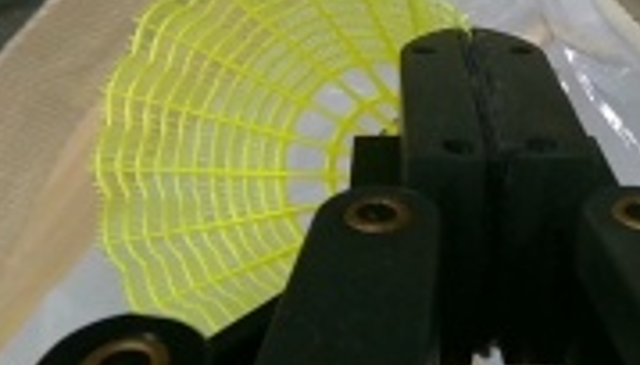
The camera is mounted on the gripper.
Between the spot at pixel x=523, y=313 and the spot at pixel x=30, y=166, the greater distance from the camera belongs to the spot at pixel x=30, y=166.
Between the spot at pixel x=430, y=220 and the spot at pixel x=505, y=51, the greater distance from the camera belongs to the spot at pixel x=505, y=51.
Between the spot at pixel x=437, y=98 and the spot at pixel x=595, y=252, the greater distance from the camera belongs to the spot at pixel x=437, y=98.
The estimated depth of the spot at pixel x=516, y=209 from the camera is 3.3 inches.
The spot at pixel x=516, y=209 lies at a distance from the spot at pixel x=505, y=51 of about 1.8 inches.
